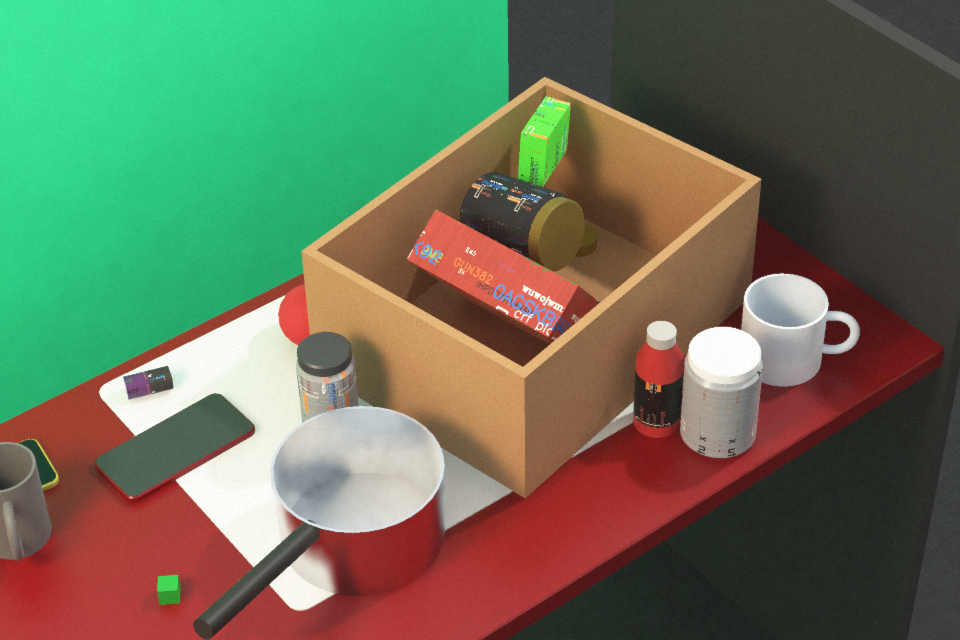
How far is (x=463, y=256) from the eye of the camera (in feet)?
6.97

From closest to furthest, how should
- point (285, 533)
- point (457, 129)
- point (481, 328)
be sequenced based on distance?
point (285, 533) → point (481, 328) → point (457, 129)

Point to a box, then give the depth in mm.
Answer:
(544,141), 2210 mm

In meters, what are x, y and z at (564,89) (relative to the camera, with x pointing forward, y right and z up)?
(2.301, 0.096, 0.262)

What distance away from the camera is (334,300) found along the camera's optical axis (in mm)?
2106

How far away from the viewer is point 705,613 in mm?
2826

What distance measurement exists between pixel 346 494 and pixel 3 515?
0.34 m

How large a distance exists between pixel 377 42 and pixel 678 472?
2.535 ft

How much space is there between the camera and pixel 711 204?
7.320ft

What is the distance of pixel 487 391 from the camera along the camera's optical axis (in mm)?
2006

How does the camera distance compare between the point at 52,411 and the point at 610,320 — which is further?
the point at 52,411

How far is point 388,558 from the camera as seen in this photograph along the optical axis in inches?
76.49

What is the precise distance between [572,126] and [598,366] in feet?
1.21

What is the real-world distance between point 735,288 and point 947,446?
0.94 metres

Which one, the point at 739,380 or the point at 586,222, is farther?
the point at 586,222

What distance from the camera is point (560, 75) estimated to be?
3790 mm

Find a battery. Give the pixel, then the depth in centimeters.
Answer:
[148,382], 217.0 centimeters

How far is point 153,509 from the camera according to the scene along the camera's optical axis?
2.06 meters

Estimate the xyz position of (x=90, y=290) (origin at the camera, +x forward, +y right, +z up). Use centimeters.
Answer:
(248.1, -47.8, 3.6)
